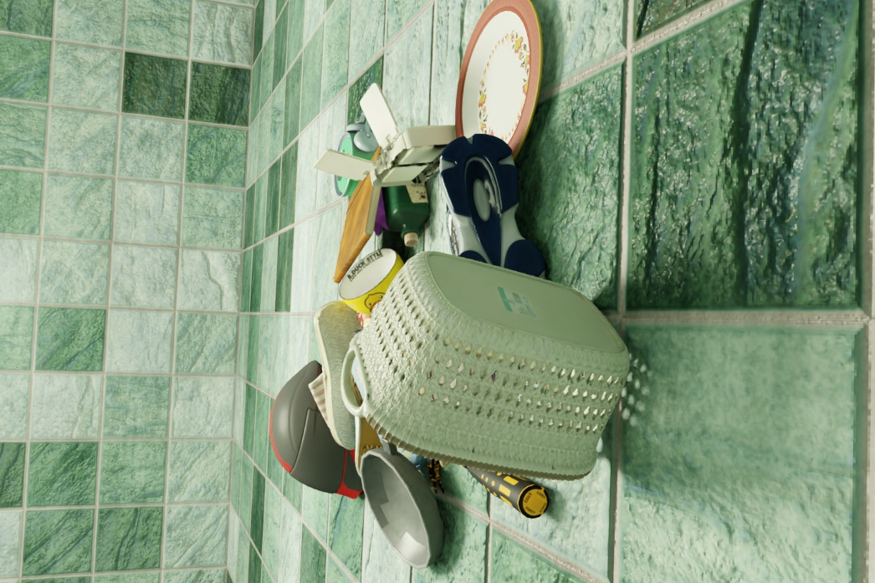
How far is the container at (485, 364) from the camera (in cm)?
70.7
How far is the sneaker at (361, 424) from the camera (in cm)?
128.0
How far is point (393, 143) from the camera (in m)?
1.044
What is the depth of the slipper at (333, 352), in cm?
131.2
